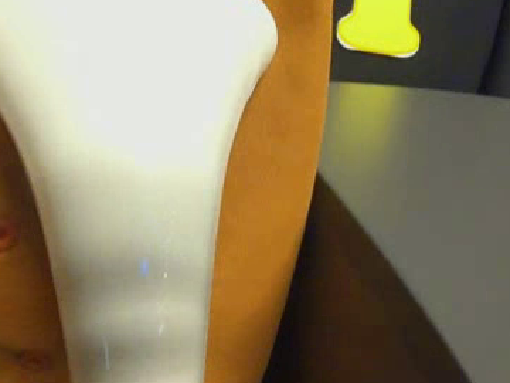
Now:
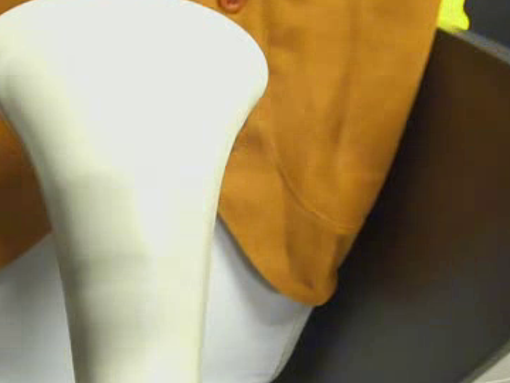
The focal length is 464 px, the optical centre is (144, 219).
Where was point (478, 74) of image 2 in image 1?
[352, 280]
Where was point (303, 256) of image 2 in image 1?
out of view
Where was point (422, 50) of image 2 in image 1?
[278, 229]
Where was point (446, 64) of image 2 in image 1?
[315, 247]
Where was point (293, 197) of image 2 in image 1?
out of view
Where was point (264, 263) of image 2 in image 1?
out of view
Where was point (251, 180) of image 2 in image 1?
out of view
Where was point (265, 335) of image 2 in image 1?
out of view
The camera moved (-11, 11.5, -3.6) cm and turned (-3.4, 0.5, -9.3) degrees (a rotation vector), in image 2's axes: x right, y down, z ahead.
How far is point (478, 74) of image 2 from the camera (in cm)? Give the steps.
Same point in image 1: (352, 280)
Lens distortion: too large to triangulate
Depth ≈ 18.7 cm
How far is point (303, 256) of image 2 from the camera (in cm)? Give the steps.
Same point in image 1: out of view, so can't triangulate
Depth ≈ 28.7 cm
